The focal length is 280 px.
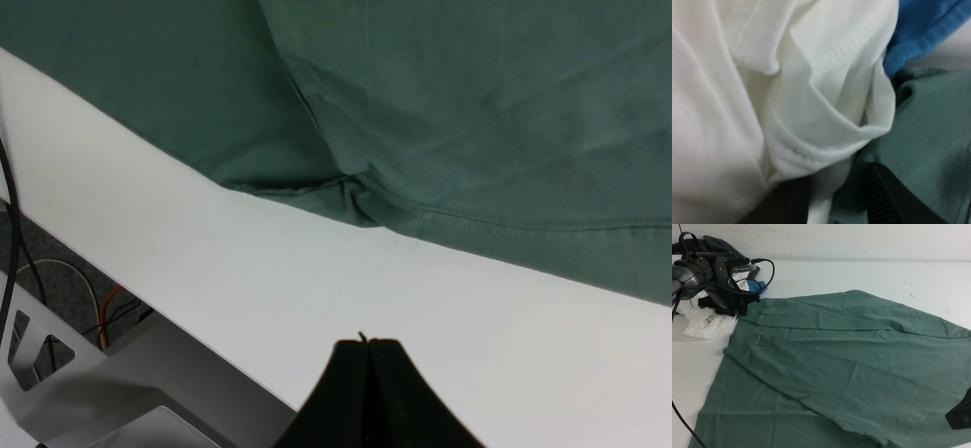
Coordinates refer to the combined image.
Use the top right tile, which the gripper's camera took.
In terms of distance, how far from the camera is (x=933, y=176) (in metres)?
0.120

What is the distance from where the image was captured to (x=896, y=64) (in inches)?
4.56

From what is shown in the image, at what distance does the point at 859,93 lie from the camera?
0.362 feet

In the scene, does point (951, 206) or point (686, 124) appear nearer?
point (686, 124)

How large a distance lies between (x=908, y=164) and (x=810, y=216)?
0.152 feet

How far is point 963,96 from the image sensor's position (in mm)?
122

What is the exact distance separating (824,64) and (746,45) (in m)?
0.027

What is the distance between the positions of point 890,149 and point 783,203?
5.1 cm

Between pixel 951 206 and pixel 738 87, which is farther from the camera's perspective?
pixel 951 206

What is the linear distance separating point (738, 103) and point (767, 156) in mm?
22

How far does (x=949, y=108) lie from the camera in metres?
0.121

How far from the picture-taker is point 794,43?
96 millimetres

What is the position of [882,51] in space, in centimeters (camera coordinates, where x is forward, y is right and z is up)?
(11.4, 2.5, 2.5)

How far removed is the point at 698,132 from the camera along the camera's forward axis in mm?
93

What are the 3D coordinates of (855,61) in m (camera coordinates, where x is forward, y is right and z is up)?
(0.109, 0.013, 0.019)

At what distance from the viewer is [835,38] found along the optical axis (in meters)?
0.101

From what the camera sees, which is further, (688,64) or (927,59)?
(927,59)
